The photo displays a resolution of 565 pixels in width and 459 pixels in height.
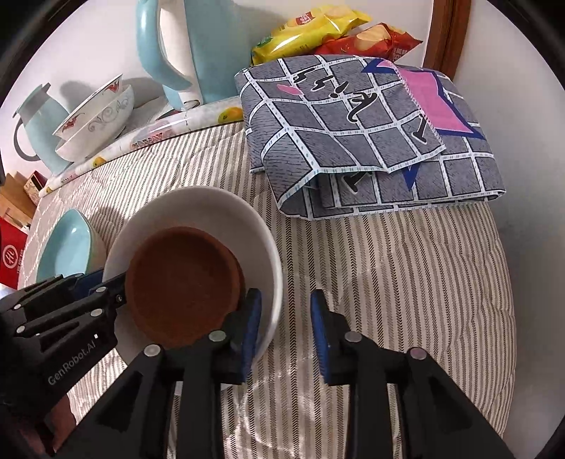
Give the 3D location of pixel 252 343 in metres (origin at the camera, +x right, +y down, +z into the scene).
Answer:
(-0.015, 0.044, 0.085)

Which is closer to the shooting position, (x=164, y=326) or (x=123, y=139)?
(x=164, y=326)

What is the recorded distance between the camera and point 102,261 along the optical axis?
0.531 feet

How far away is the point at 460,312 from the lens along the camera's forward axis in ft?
0.440

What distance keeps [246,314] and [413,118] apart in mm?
219

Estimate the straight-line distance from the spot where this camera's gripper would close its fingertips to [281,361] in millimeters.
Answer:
50

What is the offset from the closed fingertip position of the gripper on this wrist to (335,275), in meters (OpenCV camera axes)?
(0.035, -0.010, 0.029)

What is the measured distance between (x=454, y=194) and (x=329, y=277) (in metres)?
0.147

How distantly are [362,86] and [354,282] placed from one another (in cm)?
18.7

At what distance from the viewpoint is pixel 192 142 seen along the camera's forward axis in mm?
235

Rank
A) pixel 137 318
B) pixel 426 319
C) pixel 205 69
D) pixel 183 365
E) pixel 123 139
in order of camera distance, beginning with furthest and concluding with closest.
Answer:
pixel 123 139 > pixel 205 69 > pixel 426 319 > pixel 137 318 > pixel 183 365

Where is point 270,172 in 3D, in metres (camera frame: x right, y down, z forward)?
(-0.011, -0.048, 0.146)

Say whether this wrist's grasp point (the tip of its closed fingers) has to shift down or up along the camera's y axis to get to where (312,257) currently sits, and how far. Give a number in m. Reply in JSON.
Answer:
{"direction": "up", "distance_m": 0.024}

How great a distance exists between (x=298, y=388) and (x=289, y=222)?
0.425 ft

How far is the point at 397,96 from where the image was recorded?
16.2 cm

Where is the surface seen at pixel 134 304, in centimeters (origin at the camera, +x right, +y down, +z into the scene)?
(-8.9, 3.8, 10.0)

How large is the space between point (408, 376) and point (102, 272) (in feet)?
0.606

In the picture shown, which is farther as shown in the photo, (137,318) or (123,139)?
(123,139)

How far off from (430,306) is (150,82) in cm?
58.3

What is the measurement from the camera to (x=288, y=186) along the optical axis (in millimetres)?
135

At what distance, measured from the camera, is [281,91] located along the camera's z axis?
0.166m

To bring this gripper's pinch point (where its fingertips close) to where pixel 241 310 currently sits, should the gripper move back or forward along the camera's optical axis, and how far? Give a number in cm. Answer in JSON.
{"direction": "back", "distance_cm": 3.1}

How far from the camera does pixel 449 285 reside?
5.69 inches

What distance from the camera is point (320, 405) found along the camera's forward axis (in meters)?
0.121

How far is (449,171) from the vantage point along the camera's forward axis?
16.1 cm

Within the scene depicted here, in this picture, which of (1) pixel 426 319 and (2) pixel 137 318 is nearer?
(2) pixel 137 318

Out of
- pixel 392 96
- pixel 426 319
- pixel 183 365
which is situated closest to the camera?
pixel 183 365
